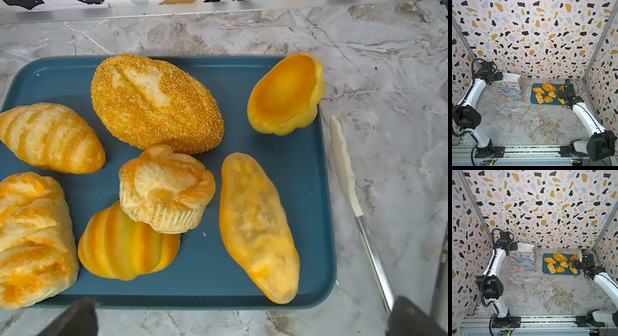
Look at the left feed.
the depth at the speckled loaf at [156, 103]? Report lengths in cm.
It's about 30.6 cm away.
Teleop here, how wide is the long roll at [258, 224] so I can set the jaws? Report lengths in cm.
About 6.0 cm across.
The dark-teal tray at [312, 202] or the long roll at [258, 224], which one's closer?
The long roll is the nearer one.
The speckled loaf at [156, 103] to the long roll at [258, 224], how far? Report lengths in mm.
151 mm
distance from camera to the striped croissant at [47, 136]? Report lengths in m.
0.305 m, roughly.
